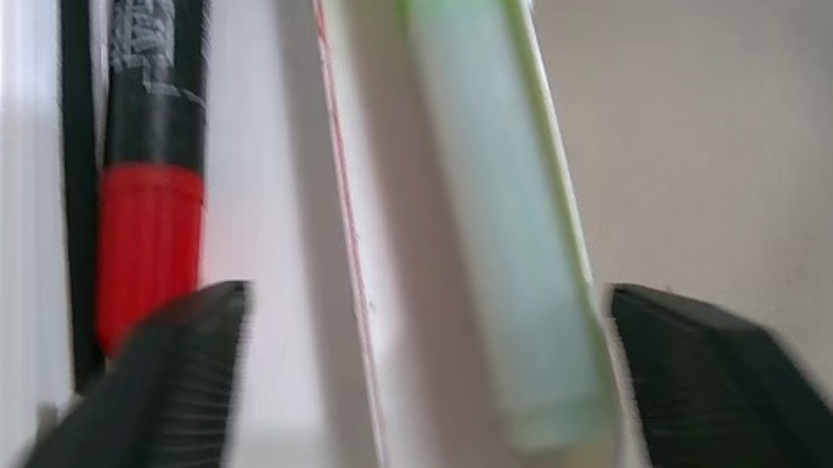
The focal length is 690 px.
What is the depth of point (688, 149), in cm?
13.1
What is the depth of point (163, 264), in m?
0.116
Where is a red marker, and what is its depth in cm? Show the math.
Position in the image: (152, 185)
Edge pixels: (110, 90), (204, 94)
Size in the image = sqrt((204 - 110)**2 + (94 - 90)**2) = 94 px
Real size ~ 1.6 cm
Depth = focal length * real size / size in the image = 690 * 1.6 / 94 = 11.7 cm
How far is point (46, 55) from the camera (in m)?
0.126
